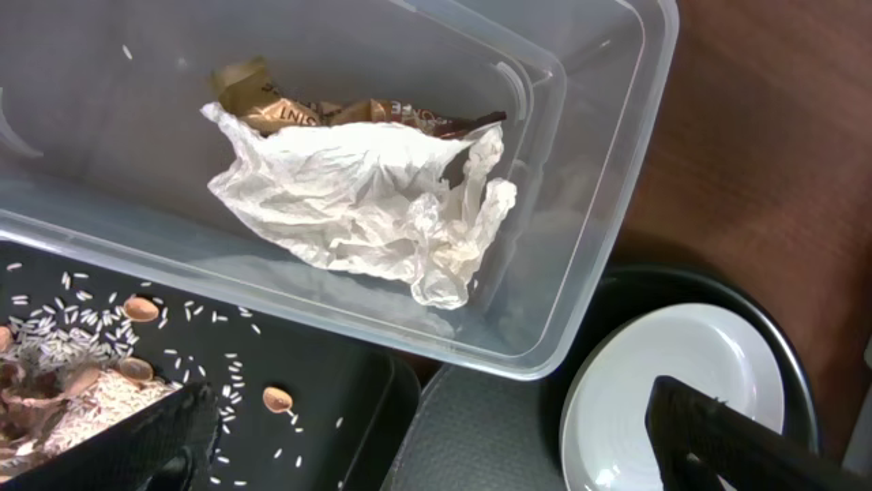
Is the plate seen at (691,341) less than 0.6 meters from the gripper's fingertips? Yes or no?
yes
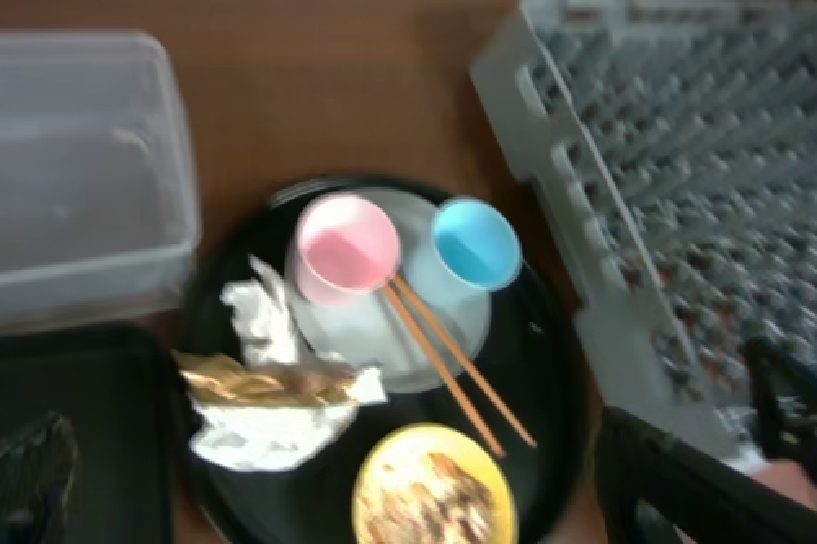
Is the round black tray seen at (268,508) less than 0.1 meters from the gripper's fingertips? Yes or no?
no
